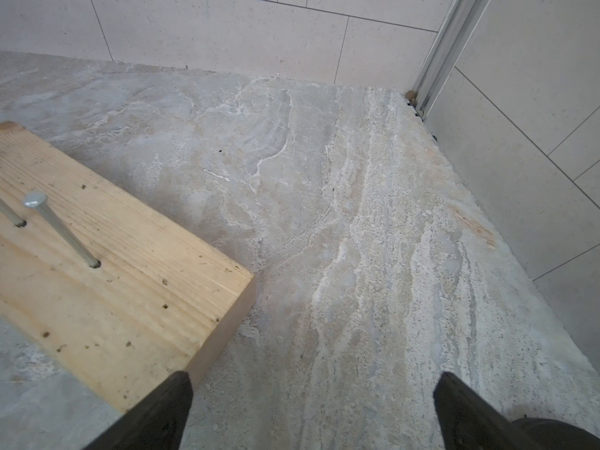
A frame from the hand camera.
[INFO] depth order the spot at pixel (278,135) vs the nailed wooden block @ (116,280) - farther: the spot at pixel (278,135)
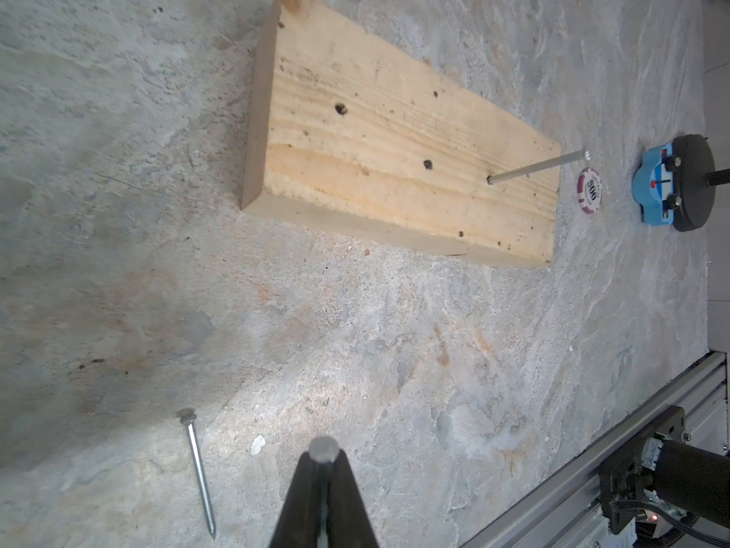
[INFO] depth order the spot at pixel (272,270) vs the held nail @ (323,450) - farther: the spot at pixel (272,270)
